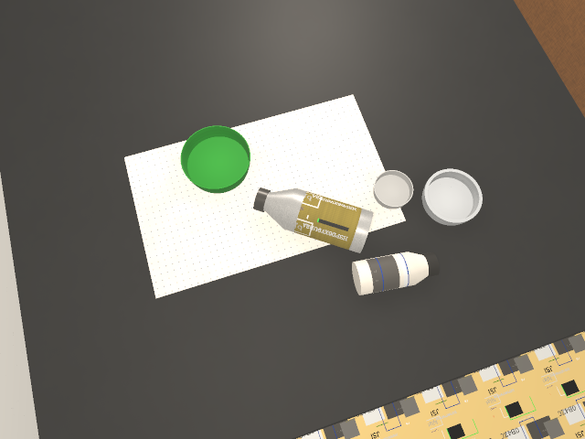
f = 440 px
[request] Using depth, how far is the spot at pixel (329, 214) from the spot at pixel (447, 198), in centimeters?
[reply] 18.0
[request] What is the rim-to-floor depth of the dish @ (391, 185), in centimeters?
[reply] 1.1
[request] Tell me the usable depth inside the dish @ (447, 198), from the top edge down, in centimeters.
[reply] 1.6
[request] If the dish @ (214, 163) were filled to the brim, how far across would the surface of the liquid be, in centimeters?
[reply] 9.2
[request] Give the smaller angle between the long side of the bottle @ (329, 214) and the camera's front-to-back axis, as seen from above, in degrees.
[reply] 74
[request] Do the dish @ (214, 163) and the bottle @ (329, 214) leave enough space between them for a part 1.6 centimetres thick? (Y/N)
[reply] Y
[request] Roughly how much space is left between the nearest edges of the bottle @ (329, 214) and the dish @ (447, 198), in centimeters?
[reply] 7.7
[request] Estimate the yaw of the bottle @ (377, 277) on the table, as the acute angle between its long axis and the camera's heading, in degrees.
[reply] 77
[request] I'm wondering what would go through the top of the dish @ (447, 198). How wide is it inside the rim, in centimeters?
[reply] 6.8
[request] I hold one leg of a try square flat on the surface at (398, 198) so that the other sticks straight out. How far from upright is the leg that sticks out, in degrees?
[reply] 0
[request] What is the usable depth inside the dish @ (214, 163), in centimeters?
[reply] 2.3
